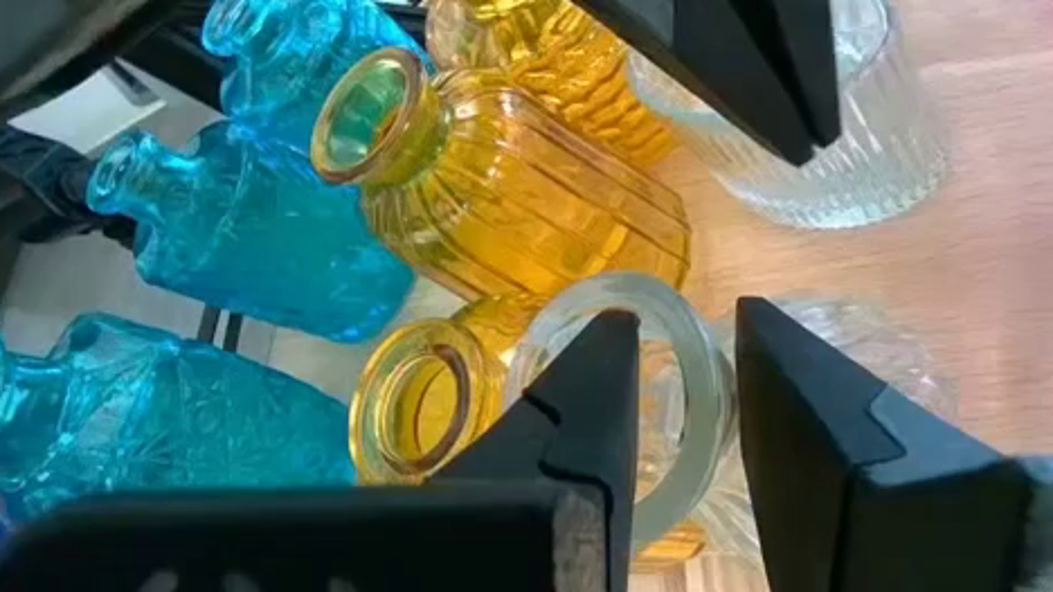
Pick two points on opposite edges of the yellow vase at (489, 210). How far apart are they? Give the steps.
True span ≈ 5.0 cm
Edge pixels: (441, 283), (553, 117)
Span in pixels = √((553 - 441)² + (283 - 117)²) = 200 px
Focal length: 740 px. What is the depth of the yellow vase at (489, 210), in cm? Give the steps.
Depth = focal length · true span / span in pixels = 740 · 5.0 / 200 = 18.5 cm
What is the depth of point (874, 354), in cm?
19.1
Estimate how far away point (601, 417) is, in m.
0.07
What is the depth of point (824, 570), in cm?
6.8
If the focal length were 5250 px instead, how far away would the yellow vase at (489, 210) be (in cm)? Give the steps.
Depth = focal length · true span / span in pixels = 5250 · 5.0 / 200 = 131.2 cm
